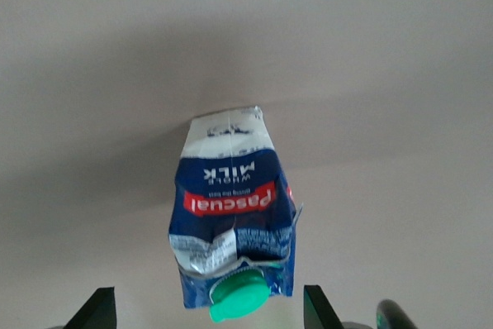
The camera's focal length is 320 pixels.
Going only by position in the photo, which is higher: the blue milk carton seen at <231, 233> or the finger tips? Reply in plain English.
In the photo, the blue milk carton seen at <231, 233> appears higher than the finger tips.
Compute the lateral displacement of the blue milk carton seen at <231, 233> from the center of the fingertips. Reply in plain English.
Best guess: 1.1 cm to the right.
